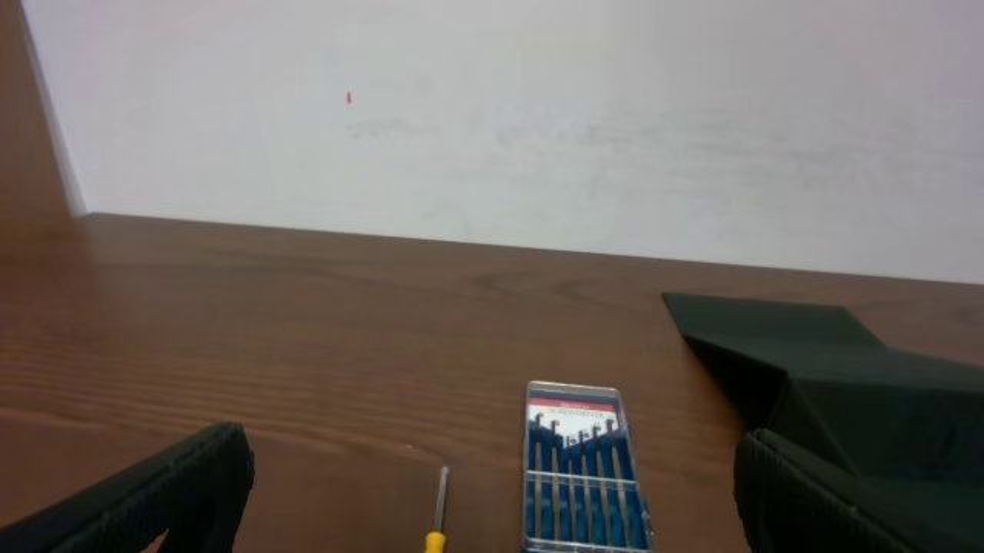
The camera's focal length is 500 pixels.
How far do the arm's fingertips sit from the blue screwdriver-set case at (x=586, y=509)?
I estimate 21.6 cm.

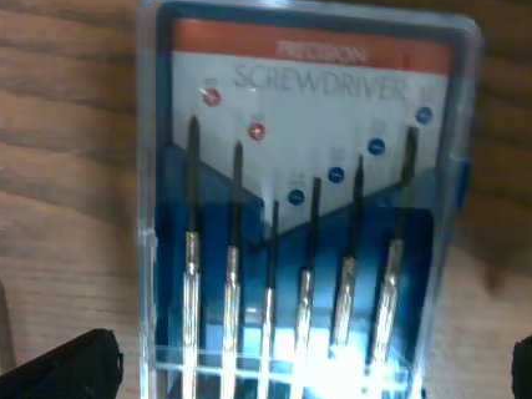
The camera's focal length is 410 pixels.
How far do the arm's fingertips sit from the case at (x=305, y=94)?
I estimate 6.2 cm.

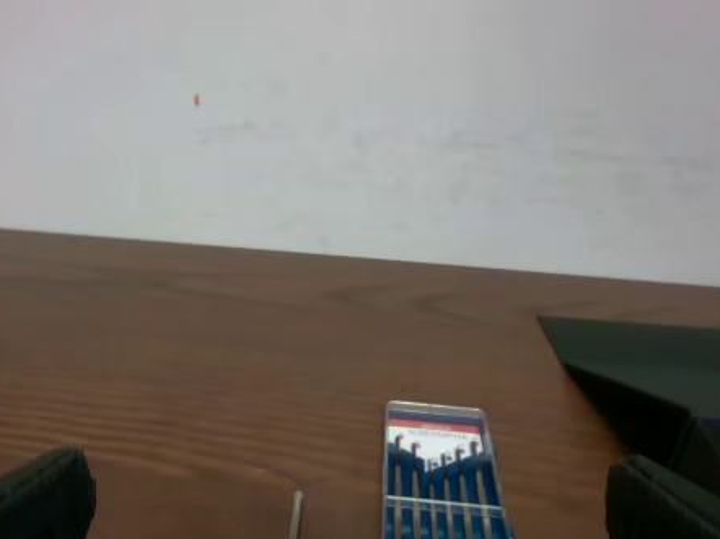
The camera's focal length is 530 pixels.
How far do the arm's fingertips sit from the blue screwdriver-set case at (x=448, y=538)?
I estimate 21.4 cm.

